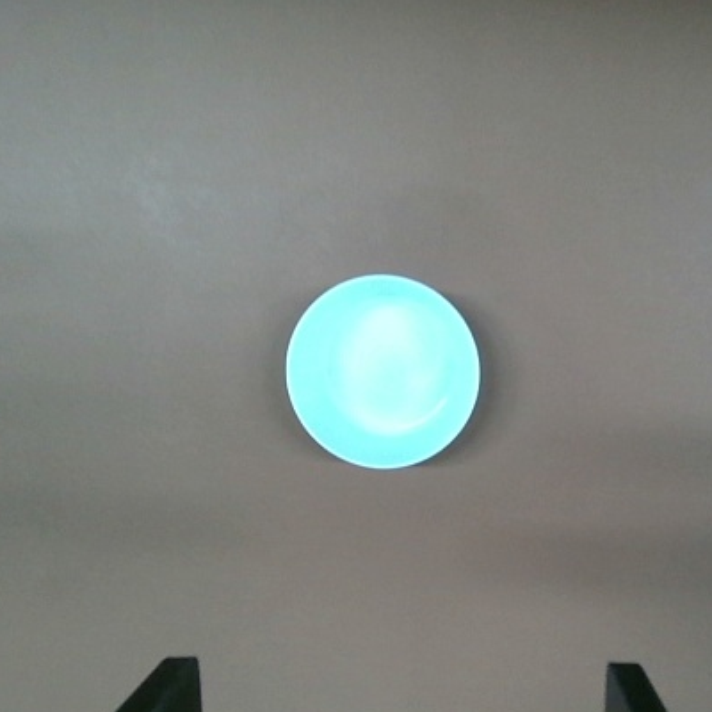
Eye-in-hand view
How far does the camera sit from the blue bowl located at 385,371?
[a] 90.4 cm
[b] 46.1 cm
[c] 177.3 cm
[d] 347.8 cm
[b] 46.1 cm
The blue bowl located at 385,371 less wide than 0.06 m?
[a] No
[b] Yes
[a] No
